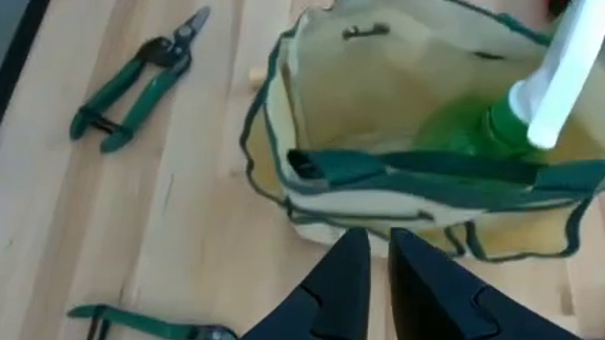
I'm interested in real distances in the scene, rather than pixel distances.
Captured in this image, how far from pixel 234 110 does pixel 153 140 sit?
0.227 feet

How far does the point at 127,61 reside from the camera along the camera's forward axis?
1.366 feet

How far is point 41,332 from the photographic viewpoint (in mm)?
321

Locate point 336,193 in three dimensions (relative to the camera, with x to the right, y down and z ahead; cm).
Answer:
(1.6, 1.1, 21.0)

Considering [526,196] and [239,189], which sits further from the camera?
[239,189]

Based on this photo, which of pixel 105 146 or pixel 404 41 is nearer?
pixel 404 41

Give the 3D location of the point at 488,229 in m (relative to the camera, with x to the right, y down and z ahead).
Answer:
(0.092, 0.029, 0.218)

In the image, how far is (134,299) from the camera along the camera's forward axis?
326 mm

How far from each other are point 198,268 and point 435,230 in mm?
178

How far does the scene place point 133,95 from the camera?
40.0cm

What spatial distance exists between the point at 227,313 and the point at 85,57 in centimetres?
26.4

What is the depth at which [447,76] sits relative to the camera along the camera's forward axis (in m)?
0.25

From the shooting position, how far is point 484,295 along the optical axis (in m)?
0.07

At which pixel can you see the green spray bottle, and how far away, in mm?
(536, 100), 199 mm

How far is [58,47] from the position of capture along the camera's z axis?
429 mm

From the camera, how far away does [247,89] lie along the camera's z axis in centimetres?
39.4

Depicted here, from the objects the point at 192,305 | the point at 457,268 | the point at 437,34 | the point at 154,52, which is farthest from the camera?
the point at 154,52

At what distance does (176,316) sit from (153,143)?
140 mm
